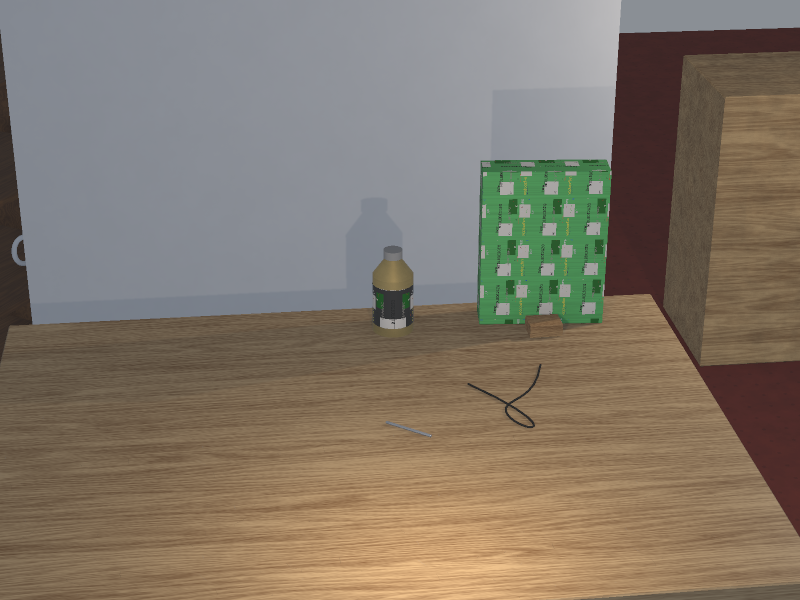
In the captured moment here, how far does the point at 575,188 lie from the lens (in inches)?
95.21

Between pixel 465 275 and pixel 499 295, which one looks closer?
pixel 499 295

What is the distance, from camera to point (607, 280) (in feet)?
15.082

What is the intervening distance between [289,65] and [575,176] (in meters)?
0.605

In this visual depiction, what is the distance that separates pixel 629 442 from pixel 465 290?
833mm

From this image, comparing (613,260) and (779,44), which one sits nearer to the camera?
(613,260)

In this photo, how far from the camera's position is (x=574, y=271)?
247.8 cm

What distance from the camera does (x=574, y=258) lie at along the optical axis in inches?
97.19

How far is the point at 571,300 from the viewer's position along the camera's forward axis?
2.500m

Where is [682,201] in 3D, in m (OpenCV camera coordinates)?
(0.752, -0.262, 4.191)

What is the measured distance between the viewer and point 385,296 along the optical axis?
2.444 metres

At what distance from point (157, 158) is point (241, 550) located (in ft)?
3.388

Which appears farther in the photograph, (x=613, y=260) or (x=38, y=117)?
(x=613, y=260)

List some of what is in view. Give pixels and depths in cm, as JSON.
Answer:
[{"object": "box", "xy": [542, 239], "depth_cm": 245.3}, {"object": "block", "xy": [543, 325], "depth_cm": 246.4}]

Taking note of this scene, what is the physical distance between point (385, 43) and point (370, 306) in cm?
50.7

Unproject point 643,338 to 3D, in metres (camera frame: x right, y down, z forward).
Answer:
(0.382, 0.060, 2.470)

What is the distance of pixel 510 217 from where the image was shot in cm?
243.6

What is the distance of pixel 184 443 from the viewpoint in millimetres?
2177
